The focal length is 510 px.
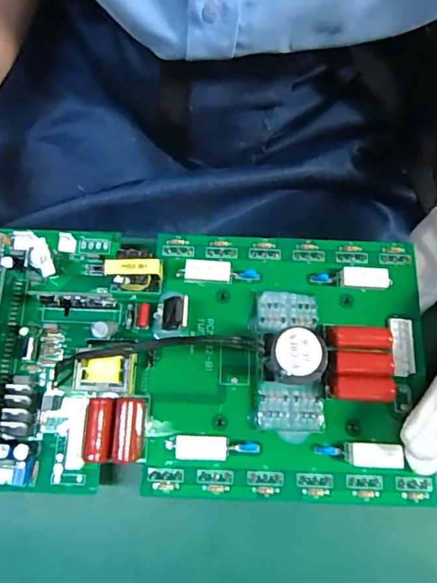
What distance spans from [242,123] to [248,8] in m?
0.133

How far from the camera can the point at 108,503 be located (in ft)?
0.909

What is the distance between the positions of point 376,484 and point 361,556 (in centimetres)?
5.0

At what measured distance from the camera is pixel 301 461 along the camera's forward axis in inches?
9.86

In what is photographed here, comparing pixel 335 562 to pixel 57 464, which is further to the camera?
pixel 335 562

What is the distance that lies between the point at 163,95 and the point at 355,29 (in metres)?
0.147

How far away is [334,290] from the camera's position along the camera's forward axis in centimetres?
26.6

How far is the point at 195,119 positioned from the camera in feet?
1.273

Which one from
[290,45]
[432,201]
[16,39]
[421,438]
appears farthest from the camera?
[432,201]

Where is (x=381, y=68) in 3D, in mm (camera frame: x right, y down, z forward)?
(127, -176, 381)

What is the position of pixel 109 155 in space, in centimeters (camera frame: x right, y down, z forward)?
(-9.1, -11.5, 40.7)

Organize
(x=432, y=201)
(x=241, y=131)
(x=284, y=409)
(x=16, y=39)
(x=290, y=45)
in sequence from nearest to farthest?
(x=284, y=409) < (x=290, y=45) < (x=16, y=39) < (x=241, y=131) < (x=432, y=201)

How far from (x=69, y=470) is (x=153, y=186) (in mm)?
196

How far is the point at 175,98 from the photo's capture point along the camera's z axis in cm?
36.9

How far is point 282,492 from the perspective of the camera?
24.7 cm

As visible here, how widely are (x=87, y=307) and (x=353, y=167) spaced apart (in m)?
0.228

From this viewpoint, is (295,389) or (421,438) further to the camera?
(295,389)

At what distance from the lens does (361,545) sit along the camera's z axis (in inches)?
10.79

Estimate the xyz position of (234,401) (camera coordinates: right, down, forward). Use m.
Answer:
(0.007, 0.051, 0.254)

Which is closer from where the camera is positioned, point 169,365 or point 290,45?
point 169,365

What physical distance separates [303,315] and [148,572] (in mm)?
151

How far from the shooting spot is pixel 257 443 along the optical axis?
250 millimetres

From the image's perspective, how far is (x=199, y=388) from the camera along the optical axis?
0.255 m
